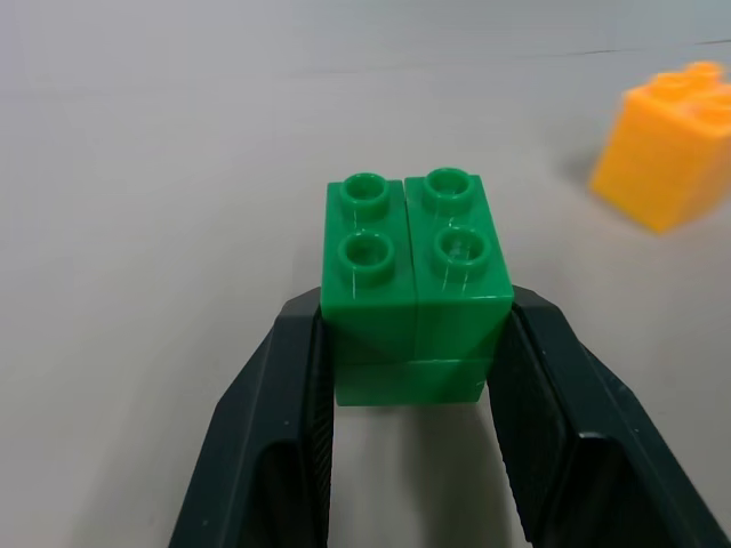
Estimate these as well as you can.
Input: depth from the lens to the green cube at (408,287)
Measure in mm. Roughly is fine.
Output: 77 mm
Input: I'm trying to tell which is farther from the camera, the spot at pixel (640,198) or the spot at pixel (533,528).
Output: the spot at pixel (640,198)
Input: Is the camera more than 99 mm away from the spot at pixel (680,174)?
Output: yes
